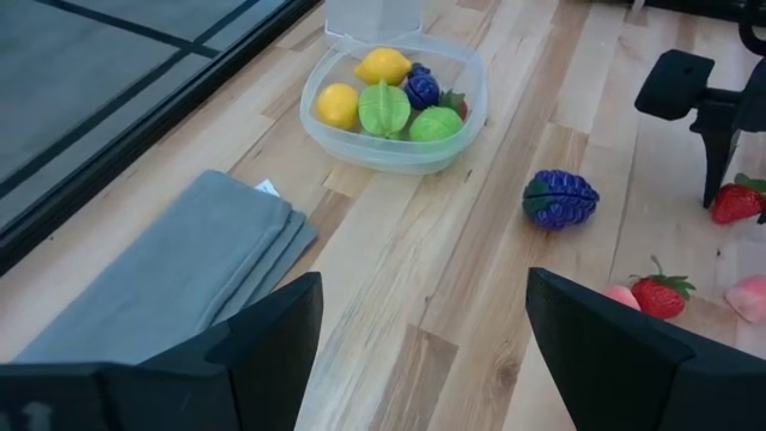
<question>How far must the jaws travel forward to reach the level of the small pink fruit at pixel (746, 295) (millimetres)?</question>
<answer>145 millimetres along the approach axis.</answer>
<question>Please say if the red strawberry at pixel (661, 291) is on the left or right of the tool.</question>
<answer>The answer is right.</answer>
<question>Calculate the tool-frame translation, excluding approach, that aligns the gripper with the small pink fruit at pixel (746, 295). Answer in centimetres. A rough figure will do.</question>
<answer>It's 25 centimetres to the right and 9 centimetres down.</answer>
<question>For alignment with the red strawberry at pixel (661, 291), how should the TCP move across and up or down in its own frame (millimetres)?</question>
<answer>The sideways and vertical offset from the gripper's axis to the red strawberry at pixel (661, 291) is 182 millimetres to the right and 84 millimetres down.</answer>
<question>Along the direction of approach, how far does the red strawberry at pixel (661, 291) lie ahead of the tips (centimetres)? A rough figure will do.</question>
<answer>Roughly 14 centimetres ahead of the tips.</answer>
